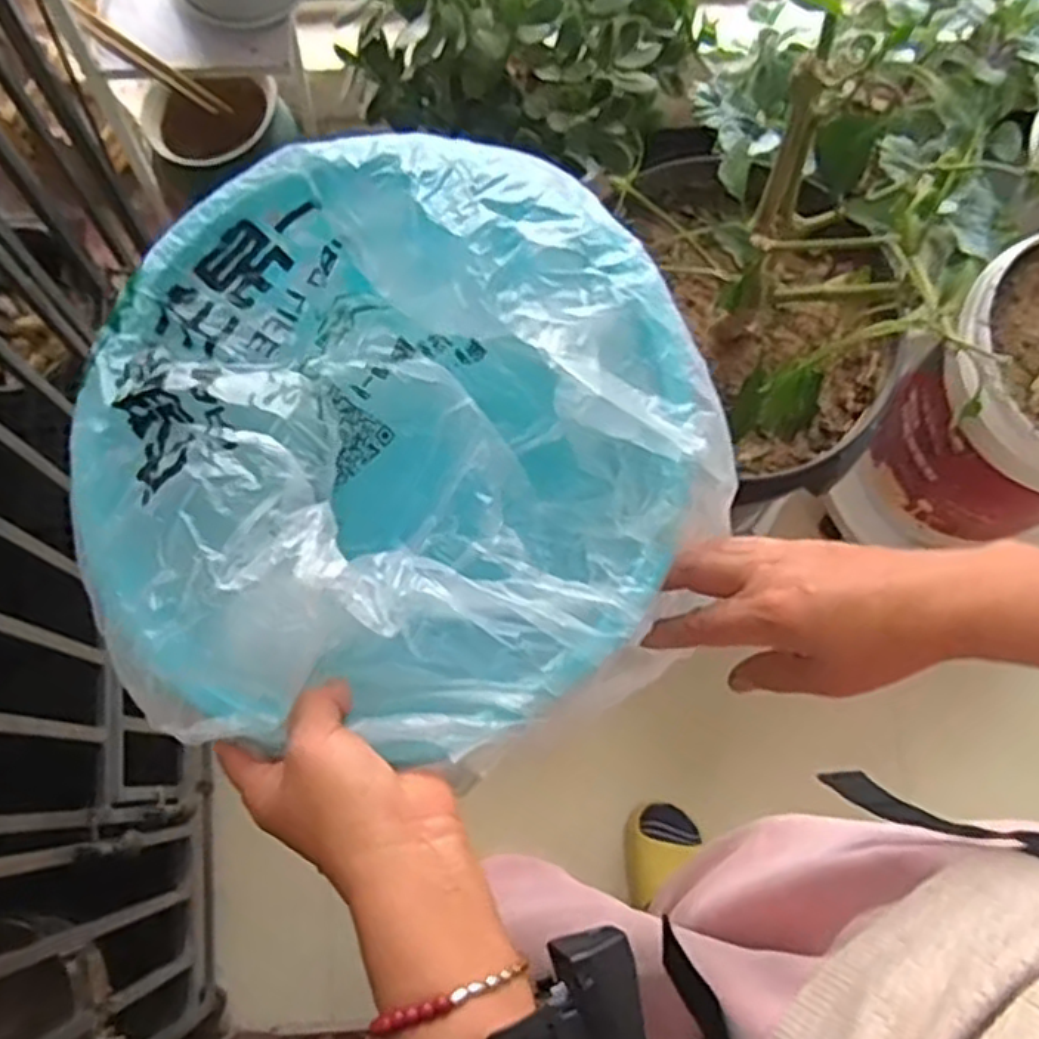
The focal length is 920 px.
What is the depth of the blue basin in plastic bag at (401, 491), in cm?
43.0
